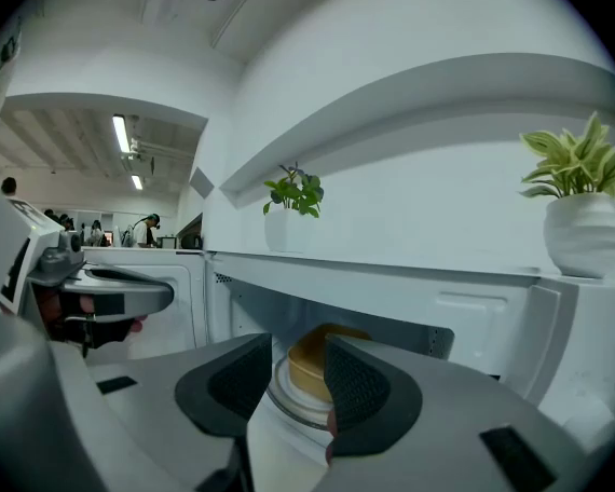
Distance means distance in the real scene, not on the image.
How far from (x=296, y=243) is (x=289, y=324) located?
0.825 feet

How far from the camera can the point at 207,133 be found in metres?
1.043

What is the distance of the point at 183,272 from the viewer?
196 mm

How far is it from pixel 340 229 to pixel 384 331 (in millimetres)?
365

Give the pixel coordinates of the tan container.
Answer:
[314, 356]

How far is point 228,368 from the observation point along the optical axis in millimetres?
58

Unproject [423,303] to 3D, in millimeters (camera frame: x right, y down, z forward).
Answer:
(65, 31, 78)

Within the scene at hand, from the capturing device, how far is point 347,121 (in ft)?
1.627

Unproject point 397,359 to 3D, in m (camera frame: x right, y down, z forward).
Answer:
(0.043, 0.053, 0.062)

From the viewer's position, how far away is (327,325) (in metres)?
0.329

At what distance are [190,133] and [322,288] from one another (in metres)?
3.919

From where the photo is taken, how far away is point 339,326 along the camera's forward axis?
329 millimetres

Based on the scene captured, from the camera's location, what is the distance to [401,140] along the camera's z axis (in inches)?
17.00

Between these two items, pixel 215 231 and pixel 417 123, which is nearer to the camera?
pixel 417 123

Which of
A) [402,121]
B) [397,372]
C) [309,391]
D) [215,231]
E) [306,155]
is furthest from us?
[215,231]

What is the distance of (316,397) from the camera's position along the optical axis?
0.183m

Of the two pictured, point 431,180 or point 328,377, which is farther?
point 431,180

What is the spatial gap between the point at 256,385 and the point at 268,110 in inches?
39.89
